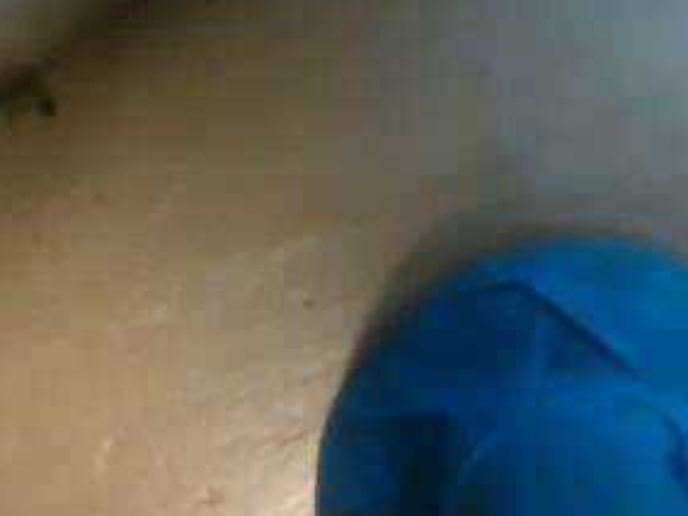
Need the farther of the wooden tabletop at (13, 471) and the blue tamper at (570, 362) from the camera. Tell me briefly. The wooden tabletop, it's more distant.
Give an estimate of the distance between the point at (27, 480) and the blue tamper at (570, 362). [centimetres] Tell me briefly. That's roughly 6.3 cm.
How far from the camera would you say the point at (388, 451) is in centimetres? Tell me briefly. About 12.5 cm.
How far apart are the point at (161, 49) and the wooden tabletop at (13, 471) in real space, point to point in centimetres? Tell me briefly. approx 4.7 cm
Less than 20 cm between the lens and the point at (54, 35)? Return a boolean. True
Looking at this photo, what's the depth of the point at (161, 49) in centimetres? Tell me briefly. Roughly 13.9 cm from the viewpoint.
